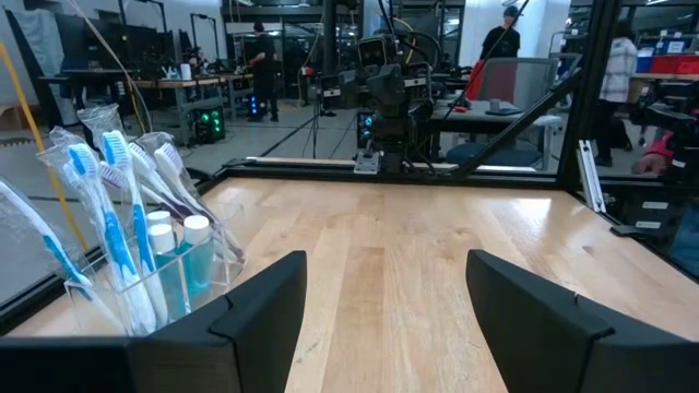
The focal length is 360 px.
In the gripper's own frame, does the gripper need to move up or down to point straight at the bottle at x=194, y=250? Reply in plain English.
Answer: In the end effector's frame, pointing straight at the bottle at x=194, y=250 requires the gripper to move down.
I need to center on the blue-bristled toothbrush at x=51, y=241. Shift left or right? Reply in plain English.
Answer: Left!
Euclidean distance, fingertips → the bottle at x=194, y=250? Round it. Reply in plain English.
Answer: Roughly 28 cm.
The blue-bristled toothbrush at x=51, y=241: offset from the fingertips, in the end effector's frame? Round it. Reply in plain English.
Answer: It's 23 cm left, 6 cm down and 13 cm forward.
